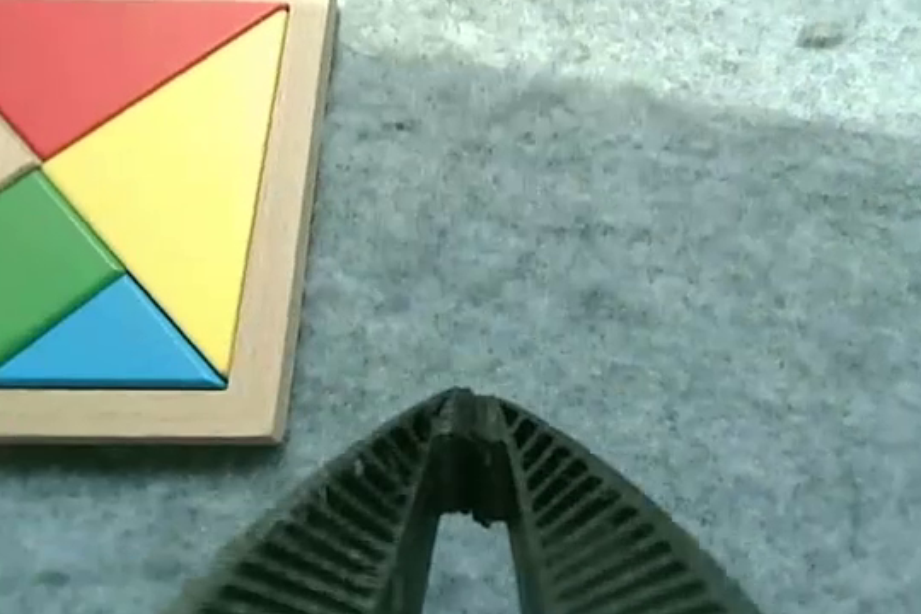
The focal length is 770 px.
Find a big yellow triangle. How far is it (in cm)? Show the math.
Position in the image: (164, 178)
Edges: (51, 159), (256, 194)
Apparent size = √((256 − 51)² + (194 − 159)²) = 208 px
Actual size ≈ 4.7 cm
Distance = focal length × actual size / apparent size = 770 × 4.7 / 208 = 17.4 cm
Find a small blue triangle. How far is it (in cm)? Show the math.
Position in the image: (116, 343)
Edges: (103, 290), (103, 388)
Apparent size = 388 − 290 = 98 px
Actual size ≈ 2.1 cm
Distance = focal length × actual size / apparent size = 770 × 2.1 / 98 = 16.5 cm
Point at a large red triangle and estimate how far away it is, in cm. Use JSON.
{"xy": [58, 65], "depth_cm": 18.4}
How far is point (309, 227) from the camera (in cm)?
17.8
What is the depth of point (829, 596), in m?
0.152
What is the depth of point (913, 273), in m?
0.182
